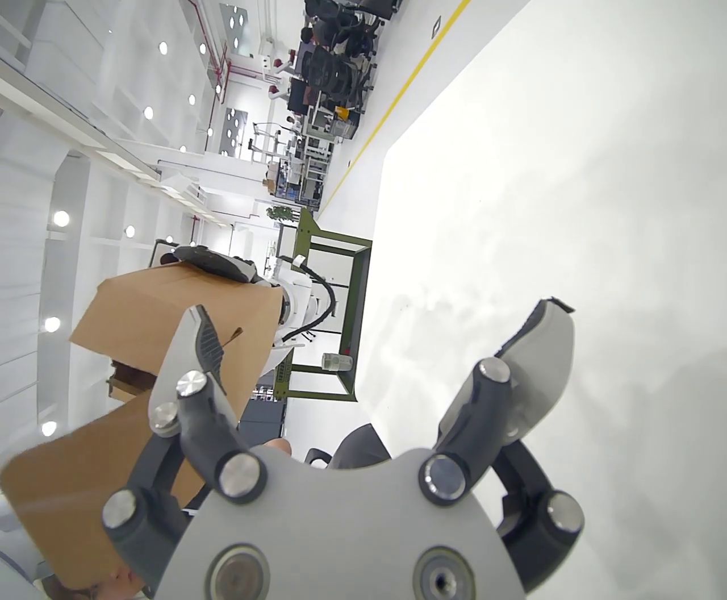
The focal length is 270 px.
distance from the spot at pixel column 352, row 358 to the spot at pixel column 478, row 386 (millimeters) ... 1242
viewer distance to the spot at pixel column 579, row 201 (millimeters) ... 189
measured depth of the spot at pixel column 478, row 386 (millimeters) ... 75
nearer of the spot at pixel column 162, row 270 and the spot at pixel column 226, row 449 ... spot at pixel column 226, row 449
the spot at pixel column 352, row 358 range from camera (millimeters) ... 1279
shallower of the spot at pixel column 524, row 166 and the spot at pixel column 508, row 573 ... spot at pixel column 508, row 573
